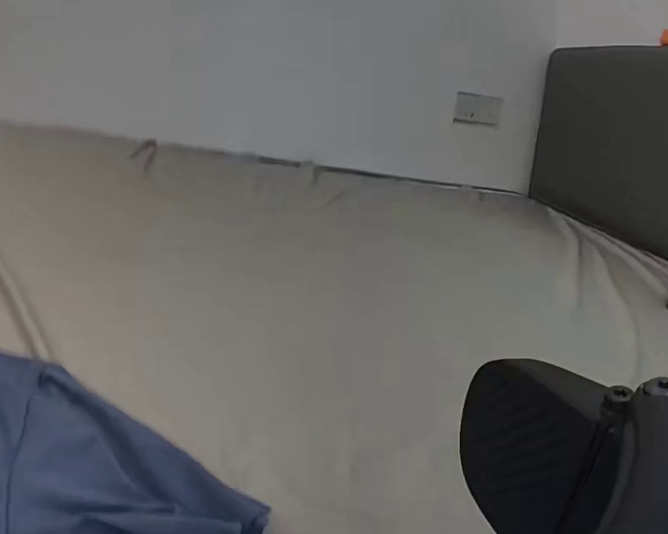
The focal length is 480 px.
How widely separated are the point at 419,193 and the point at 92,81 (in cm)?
103.9

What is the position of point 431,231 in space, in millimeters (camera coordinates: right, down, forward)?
(211, -69, 1045)

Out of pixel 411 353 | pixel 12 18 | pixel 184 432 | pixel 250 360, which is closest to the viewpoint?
pixel 184 432

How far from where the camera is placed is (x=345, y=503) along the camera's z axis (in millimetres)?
350

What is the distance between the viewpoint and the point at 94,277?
1.845 feet

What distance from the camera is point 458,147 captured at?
5.114 feet

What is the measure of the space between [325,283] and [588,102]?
42.98 inches

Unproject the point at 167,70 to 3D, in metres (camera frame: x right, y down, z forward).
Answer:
(-0.484, -0.576, 1.270)

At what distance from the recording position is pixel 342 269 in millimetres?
771

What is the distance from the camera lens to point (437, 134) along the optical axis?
152.6 cm

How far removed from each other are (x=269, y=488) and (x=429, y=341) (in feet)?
1.019

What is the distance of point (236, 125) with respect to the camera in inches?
54.43

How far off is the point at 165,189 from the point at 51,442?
74.7cm

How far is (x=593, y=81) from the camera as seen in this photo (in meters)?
1.263

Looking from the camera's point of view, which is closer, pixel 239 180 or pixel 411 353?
pixel 411 353

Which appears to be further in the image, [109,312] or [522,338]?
[522,338]

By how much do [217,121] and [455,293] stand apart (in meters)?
0.947

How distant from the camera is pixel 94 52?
119.8 cm

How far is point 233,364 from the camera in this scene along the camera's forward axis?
18.97 inches

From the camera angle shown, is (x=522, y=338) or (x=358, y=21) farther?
(x=358, y=21)

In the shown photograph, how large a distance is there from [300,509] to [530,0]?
165.3cm

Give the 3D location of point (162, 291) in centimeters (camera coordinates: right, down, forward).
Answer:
(-21.1, 3.6, 58.2)

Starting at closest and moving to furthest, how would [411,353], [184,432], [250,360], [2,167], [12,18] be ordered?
[184,432]
[250,360]
[411,353]
[2,167]
[12,18]
